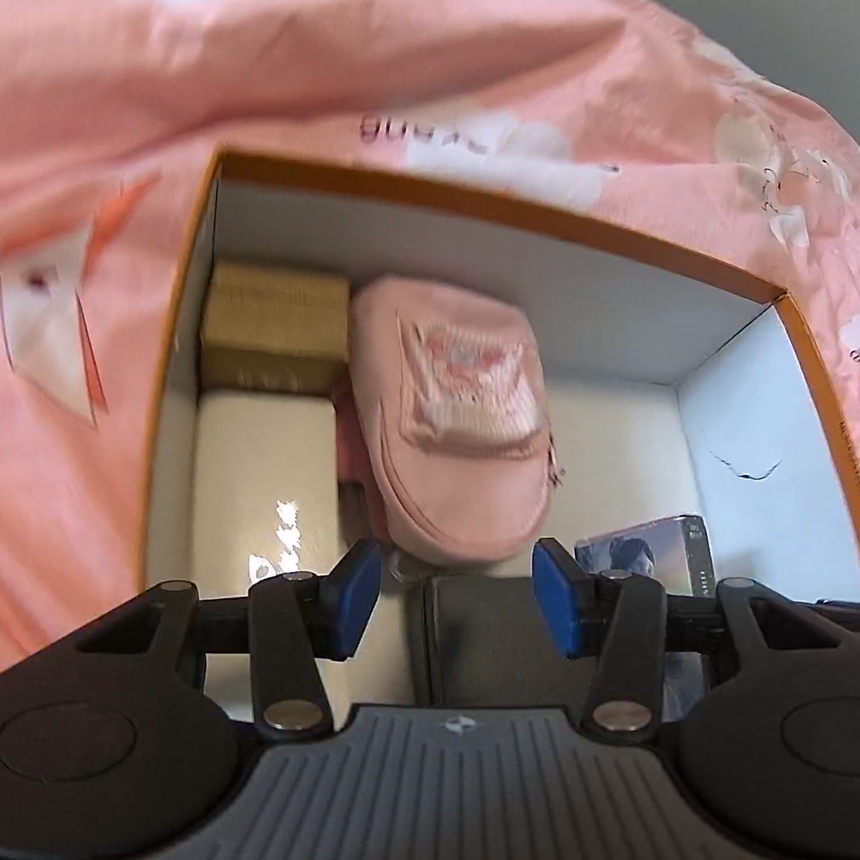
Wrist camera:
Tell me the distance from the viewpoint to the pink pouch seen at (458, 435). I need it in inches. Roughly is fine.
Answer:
approx. 8in
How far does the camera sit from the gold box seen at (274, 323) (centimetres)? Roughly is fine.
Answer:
approx. 20cm
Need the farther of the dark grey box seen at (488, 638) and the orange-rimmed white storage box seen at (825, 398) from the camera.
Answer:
the orange-rimmed white storage box
